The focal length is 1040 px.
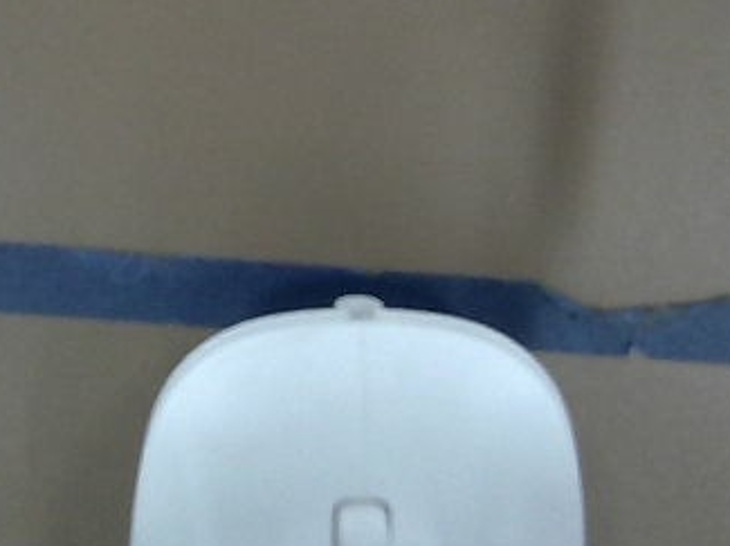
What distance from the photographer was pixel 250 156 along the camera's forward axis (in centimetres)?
12.8

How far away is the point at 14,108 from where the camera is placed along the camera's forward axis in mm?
123

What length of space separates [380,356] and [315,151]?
2.6 centimetres

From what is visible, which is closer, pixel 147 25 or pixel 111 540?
pixel 147 25

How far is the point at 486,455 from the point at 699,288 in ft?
0.121

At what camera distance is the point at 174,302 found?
134 mm

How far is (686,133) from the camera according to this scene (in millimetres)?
132

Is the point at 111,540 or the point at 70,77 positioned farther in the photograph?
the point at 111,540

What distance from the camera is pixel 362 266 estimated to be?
0.134 meters

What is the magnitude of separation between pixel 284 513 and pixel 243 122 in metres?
0.047

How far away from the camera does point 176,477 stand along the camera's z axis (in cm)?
12.3

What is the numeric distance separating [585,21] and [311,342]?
0.163ft

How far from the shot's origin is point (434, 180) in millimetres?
131

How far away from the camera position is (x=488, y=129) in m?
0.129

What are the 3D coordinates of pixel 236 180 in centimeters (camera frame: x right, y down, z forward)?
(-1.6, -1.1, 12.9)

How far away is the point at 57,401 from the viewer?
0.137 meters

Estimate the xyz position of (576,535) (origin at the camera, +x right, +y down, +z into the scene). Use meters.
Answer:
(0.025, 0.032, 0.129)

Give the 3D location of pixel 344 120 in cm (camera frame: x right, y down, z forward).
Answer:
(-0.3, -1.9, 12.8)

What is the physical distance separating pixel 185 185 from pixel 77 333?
0.025 metres
